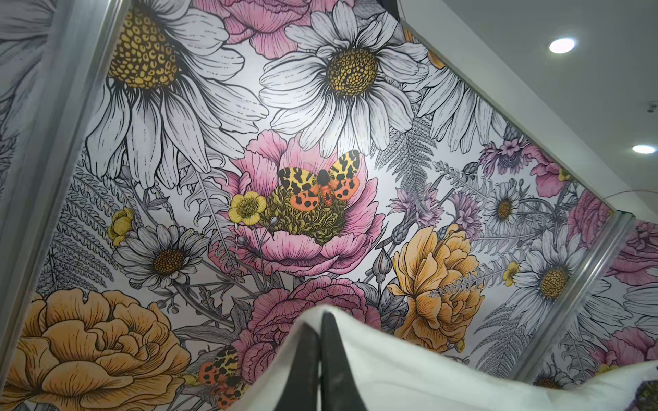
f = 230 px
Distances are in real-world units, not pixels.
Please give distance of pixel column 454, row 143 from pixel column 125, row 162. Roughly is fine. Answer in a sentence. They're about 59 cm apart.
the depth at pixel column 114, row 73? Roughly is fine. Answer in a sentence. It's 31 cm away.
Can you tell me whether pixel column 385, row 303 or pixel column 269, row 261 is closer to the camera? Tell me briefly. Should be pixel column 269, row 261.
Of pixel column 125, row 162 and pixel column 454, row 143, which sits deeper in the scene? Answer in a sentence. Pixel column 454, row 143 lies farther out.
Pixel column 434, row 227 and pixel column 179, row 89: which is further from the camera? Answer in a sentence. The more distant is pixel column 434, row 227.
